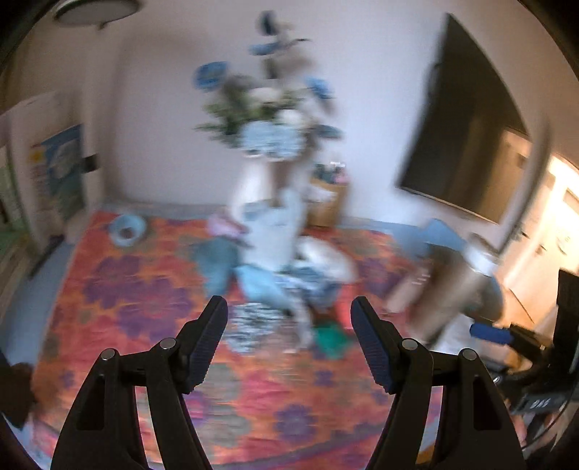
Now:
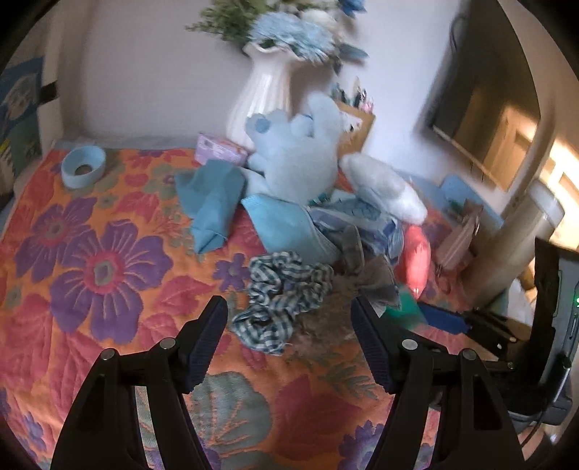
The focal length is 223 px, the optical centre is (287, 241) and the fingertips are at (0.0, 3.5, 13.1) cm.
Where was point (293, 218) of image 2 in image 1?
[267, 282]
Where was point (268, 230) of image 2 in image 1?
[253, 289]
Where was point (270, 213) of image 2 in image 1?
[253, 278]
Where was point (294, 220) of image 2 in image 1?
[268, 283]
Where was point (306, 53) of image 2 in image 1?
[282, 155]
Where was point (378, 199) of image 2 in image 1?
[319, 270]
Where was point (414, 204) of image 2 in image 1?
[344, 271]
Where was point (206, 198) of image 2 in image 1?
[214, 264]
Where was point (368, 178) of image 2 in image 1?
[312, 257]
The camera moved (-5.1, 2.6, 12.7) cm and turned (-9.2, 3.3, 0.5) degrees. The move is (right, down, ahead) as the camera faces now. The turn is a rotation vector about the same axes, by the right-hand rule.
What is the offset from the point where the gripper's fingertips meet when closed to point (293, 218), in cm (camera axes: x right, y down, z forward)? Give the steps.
Match in image 1: (267, 282)
Lens distortion: small
Corrected for the turn = (267, 282) rotated by (9.2, -3.3, -0.5) degrees = (255, 246)
Parallax in x = 255 − 293 = -38 px
Pixels from centre = 255 − 287 = -32 px
Depth = (focal length × move right − pixels from centre × move ahead) ÷ parallax = (223 × (-5.1) − (-32) × 12.7) ÷ (-38) = (-1137.3 − (-406.4)) ÷ (-38) = -730.9 ÷ (-38) = 19.2 cm
Right of the camera = (x − centre x) × depth ÷ focal length = (293 − 287) × 19.2 ÷ 223 = 0.5 cm
Down from the camera = (y − centre y) × depth ÷ focal length = (218 − 241) × 19.2 ÷ 223 = -2.0 cm
Offset = (right, down, depth) − fingertips = (0.5, -2.0, 19.2) − (0.0, 3.5, 13.1) = (0.5, -5.5, 6.1) cm
Is that point where the fingertips would close? no
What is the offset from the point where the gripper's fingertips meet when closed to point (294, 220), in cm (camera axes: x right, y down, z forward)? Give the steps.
Match in image 1: (268, 283)
Lens distortion: small
Corrected for the turn = (268, 283) rotated by (9.2, -3.3, -0.5) degrees = (256, 247)
Parallax in x = 256 − 294 = -38 px
Pixels from centre = 256 − 287 = -31 px
Depth = (focal length × move right − pixels from centre × move ahead) ÷ parallax = (223 × (-5.1) − (-31) × 12.7) ÷ (-38) = (-1137.3 − (-393.7)) ÷ (-38) = -743.6 ÷ (-38) = 19.6 cm
Right of the camera = (x − centre x) × depth ÷ focal length = (294 − 287) × 19.6 ÷ 223 = 0.6 cm
Down from the camera = (y − centre y) × depth ÷ focal length = (220 − 241) × 19.6 ÷ 223 = -1.8 cm
Offset = (right, down, depth) − fingertips = (0.6, -1.8, 19.6) − (0.0, 3.5, 13.1) = (0.6, -5.3, 6.5) cm
Is that point where the fingertips would close? no
